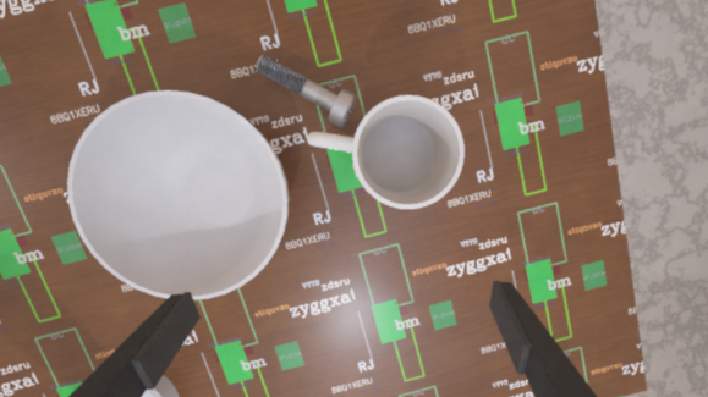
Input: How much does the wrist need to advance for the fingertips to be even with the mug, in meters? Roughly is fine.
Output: around 0.20 m
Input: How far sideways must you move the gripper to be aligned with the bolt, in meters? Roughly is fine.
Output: 0.04 m left
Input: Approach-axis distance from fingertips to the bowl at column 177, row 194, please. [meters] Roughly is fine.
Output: around 0.18 m
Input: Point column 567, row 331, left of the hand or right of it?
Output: right
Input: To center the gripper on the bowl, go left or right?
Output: left
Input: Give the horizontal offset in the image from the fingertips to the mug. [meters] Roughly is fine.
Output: 0.03 m right
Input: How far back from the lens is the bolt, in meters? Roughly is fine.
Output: around 0.26 m
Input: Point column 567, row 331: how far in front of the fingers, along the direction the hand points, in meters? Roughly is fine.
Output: around 0.15 m
